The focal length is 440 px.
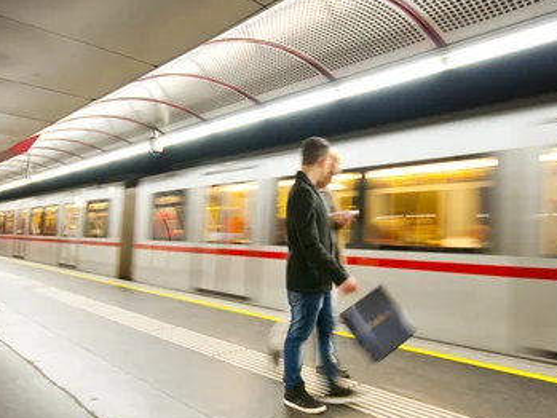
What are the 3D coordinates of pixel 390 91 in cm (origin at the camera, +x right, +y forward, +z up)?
(151, 601, 159)

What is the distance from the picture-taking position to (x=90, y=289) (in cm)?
833

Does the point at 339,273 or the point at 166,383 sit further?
the point at 166,383

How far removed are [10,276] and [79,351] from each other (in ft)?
24.1

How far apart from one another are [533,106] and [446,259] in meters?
1.72

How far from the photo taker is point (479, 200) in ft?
15.0

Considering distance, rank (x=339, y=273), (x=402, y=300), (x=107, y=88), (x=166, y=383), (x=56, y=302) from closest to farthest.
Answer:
(x=339, y=273) < (x=166, y=383) < (x=107, y=88) < (x=402, y=300) < (x=56, y=302)

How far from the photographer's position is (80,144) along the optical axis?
985 cm

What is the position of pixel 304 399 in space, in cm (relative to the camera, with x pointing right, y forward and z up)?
(17, 299, -132)

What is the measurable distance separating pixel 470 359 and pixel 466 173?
6.26 ft

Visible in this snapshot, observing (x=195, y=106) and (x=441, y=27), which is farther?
(x=195, y=106)

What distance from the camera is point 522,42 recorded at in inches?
156

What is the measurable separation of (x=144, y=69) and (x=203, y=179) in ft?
15.0

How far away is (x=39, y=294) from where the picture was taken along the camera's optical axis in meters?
7.49

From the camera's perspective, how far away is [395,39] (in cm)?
442

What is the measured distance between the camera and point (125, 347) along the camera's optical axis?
4.38m

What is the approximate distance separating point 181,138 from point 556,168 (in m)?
5.89

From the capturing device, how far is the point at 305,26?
4.58 metres

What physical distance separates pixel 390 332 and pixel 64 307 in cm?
529

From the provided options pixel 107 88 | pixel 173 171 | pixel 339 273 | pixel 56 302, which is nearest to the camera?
pixel 339 273

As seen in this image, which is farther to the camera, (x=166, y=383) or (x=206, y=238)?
(x=206, y=238)

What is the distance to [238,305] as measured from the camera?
22.8ft

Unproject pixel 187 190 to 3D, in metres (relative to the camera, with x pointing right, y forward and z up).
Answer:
(-1.78, 8.46, 0.35)
